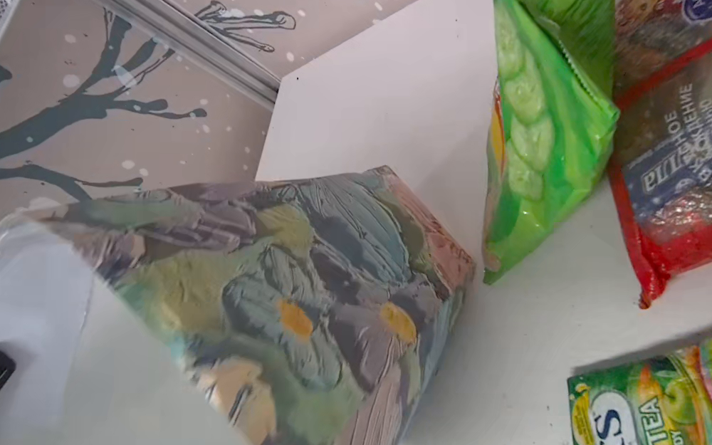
> How far does the camera sit from the surface at (450, 214)? Roughly is fine.
The camera is 0.44 metres from the surface at (450, 214).
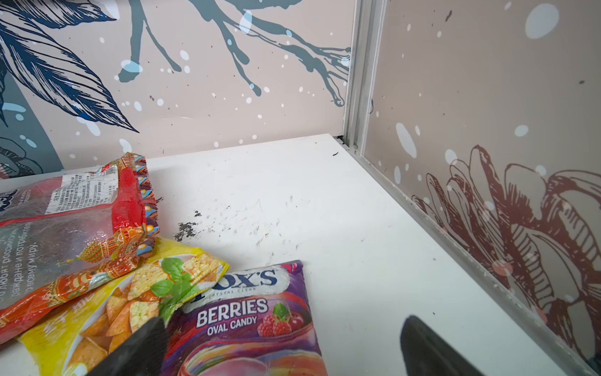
> How far does the camera sit from the surface at (205, 170)? Roughly is fine.
The camera is 0.40 metres from the surface at (205, 170).
